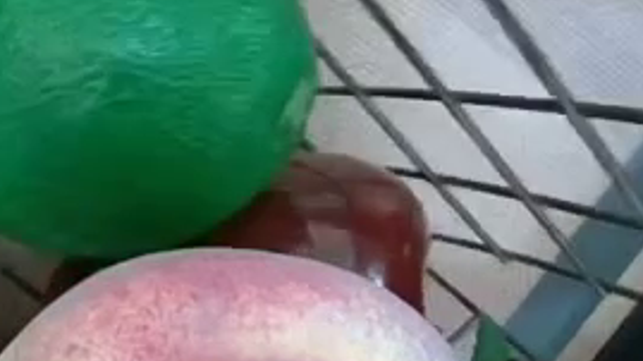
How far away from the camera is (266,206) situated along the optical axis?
146mm

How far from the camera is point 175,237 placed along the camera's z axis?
133mm

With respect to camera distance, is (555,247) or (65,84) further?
(555,247)

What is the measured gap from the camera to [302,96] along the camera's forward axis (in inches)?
5.34

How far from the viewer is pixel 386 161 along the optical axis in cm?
22.5

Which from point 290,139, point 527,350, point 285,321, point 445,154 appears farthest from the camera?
point 527,350

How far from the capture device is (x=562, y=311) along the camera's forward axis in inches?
10.68

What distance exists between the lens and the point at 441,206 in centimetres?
23.9

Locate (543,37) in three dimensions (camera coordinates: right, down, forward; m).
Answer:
(0.059, -0.038, 0.233)

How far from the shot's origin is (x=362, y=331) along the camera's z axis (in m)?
0.089

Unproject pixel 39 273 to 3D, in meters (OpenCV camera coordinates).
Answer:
(-0.074, 0.024, 0.193)

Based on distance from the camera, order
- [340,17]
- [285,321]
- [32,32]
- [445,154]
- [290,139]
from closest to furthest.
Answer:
[285,321] → [32,32] → [290,139] → [340,17] → [445,154]

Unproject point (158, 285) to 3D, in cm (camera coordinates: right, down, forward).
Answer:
(-1.8, 1.2, 8.6)

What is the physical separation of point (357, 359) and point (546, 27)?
0.167 m

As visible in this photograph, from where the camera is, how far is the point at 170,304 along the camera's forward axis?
0.084 meters

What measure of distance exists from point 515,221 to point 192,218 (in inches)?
5.66

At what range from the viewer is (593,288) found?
0.272 metres

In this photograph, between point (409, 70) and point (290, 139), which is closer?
point (290, 139)

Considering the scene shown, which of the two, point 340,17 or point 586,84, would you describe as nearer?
point 340,17

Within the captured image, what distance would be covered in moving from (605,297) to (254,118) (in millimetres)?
185

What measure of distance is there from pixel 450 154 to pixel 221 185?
0.385 ft

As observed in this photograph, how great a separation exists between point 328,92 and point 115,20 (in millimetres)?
102
